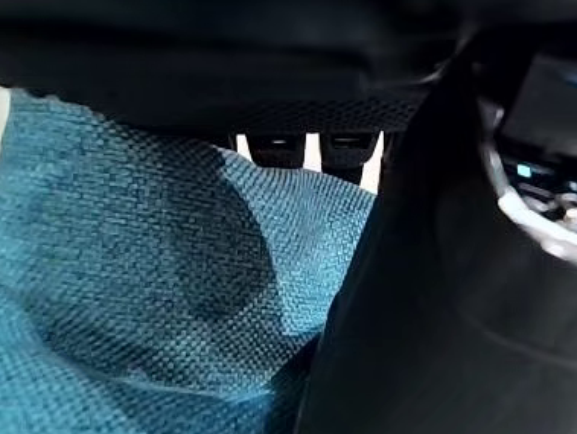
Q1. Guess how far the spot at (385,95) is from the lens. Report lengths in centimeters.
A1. 7.3 cm

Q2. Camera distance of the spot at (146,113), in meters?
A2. 0.084 m

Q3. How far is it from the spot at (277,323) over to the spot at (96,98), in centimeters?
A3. 5.5 cm

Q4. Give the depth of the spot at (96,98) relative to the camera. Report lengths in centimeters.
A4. 8.0 cm

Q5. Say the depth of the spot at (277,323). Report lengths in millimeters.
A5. 99 mm

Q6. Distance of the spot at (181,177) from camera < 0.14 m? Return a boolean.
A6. true

